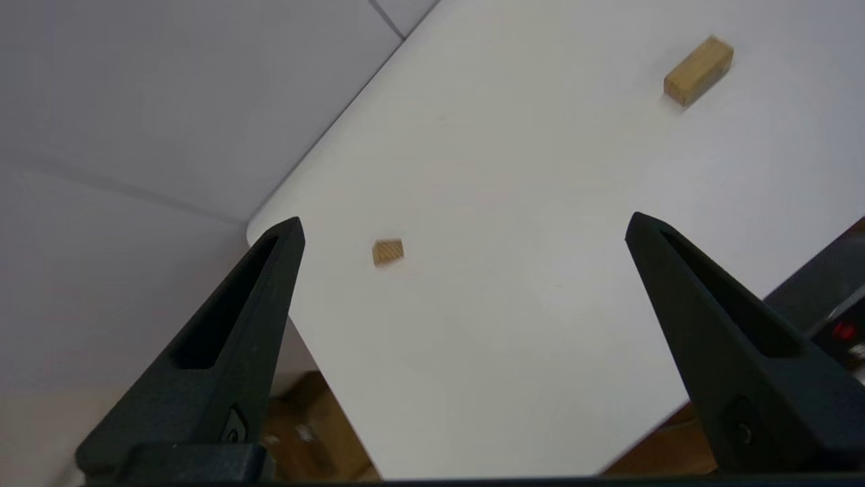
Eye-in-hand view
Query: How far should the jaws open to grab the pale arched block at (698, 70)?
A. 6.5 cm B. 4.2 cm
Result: B
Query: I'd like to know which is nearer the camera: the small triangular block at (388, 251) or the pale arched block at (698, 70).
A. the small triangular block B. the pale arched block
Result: B
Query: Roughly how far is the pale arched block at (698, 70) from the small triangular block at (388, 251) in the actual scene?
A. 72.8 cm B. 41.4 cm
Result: B
